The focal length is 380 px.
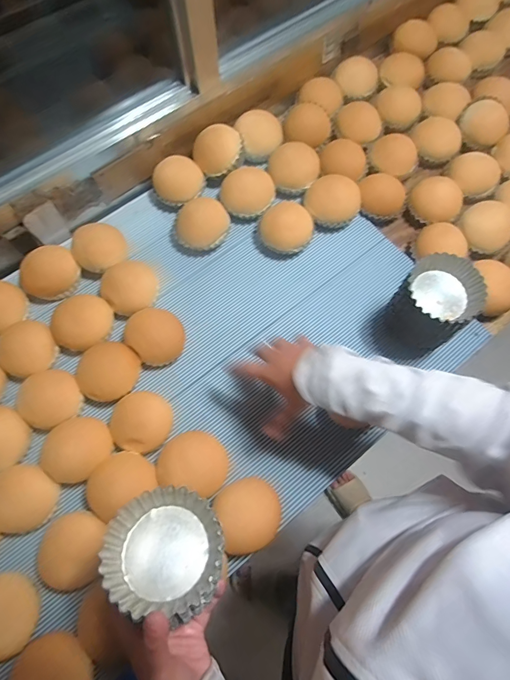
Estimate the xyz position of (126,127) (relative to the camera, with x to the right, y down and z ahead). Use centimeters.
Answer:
(-21.5, -35.6, 63.4)

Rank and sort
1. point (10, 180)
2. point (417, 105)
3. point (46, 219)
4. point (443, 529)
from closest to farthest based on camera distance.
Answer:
1. point (443, 529)
2. point (10, 180)
3. point (46, 219)
4. point (417, 105)

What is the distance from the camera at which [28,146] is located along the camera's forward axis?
2.350ft

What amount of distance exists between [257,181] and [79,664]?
2.432 feet

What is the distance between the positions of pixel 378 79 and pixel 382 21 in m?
0.135

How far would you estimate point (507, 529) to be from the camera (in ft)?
0.773

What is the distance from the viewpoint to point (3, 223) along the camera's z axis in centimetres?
60.5

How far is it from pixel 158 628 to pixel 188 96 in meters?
0.751

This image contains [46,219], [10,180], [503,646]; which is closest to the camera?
[503,646]

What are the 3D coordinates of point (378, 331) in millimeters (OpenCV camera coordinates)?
(203, -14, 621)

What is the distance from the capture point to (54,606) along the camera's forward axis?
1.616 feet

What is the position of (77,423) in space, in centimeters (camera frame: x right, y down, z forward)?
(-25.1, 11.8, 53.6)

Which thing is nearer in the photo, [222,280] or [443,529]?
[443,529]

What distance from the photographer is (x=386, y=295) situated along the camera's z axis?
64.5cm

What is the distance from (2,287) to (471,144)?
0.894 metres

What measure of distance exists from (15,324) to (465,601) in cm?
64.8

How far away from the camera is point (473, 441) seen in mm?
360

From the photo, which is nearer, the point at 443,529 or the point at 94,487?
the point at 443,529

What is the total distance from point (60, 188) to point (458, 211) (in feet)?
2.287

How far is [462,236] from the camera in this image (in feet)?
2.135

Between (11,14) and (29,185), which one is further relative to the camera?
(11,14)

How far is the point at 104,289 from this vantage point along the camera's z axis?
615mm

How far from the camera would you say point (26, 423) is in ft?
1.798
